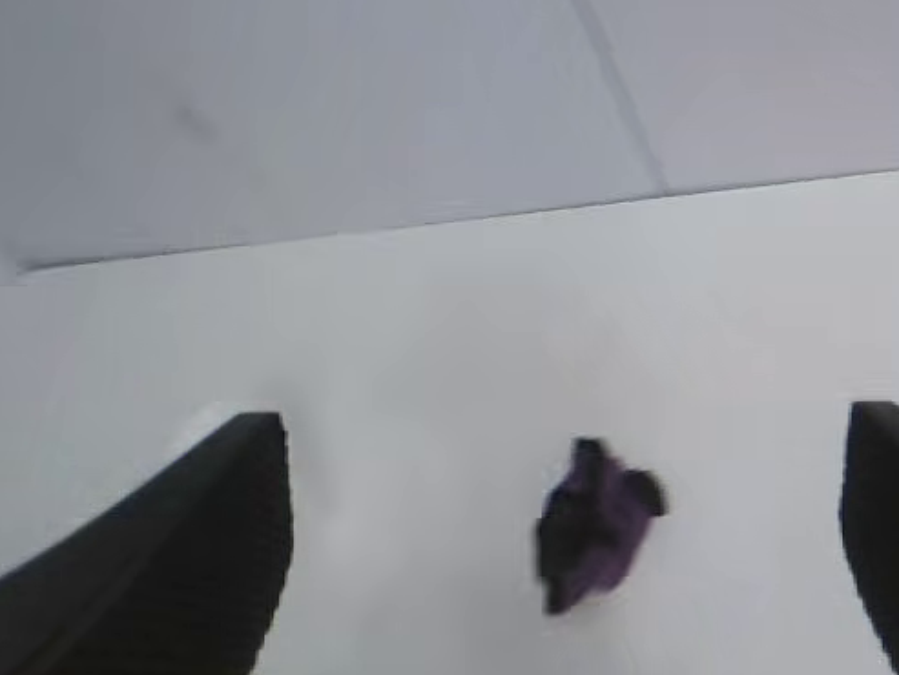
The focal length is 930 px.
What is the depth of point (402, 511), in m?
0.681
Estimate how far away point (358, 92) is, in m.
0.771
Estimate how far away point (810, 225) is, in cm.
78.1
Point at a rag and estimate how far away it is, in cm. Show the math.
Position in the image: (593, 526)
Endpoints: (543, 604), (627, 465)
Span in pixels = √((627 - 543)² + (604 - 465)²) = 162 px
True span ≈ 10.6 cm
Depth = focal length · true span / span in pixels = 930 · 10.6 / 162 = 60.9 cm
